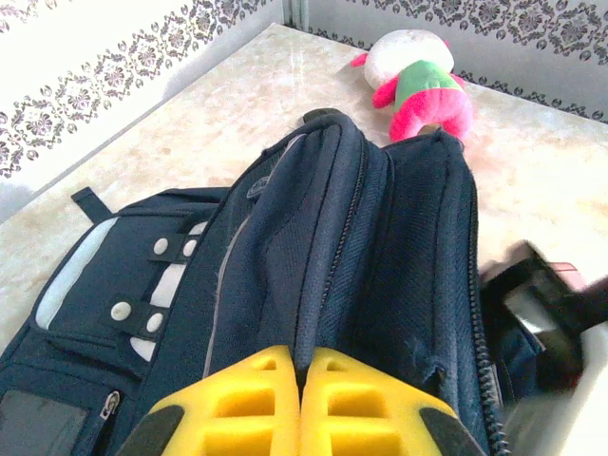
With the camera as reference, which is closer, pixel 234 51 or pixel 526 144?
pixel 526 144

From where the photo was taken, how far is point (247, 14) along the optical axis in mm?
663

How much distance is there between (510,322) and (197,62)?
0.622 m

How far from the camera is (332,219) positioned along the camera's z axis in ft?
0.318

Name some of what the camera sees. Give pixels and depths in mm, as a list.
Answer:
- bag (379,218): 110 mm

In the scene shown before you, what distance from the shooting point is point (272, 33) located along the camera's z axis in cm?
69.6

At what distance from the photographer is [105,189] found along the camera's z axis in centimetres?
48.4

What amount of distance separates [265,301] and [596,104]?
679mm

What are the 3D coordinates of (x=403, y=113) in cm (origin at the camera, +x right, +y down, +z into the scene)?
(13.3, -14.8, 46.9)

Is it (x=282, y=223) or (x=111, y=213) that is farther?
(x=111, y=213)

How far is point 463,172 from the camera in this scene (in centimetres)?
10.4

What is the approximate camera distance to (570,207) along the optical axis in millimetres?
432

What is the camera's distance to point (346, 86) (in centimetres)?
58.9

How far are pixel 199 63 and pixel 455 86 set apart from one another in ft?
1.342

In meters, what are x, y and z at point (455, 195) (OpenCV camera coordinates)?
(0.043, -0.010, 0.100)

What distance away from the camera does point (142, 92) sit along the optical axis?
0.558 meters

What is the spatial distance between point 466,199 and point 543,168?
46.1 centimetres

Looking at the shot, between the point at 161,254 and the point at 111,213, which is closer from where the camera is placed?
the point at 161,254
